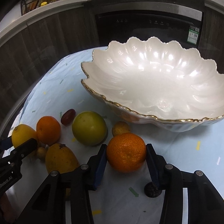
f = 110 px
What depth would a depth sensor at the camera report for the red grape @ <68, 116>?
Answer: 16.2 centimetres.
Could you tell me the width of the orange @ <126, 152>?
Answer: 4.3 centimetres.
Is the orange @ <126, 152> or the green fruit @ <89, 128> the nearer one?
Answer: The orange.
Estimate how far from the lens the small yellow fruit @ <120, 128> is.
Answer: 13.4 centimetres.
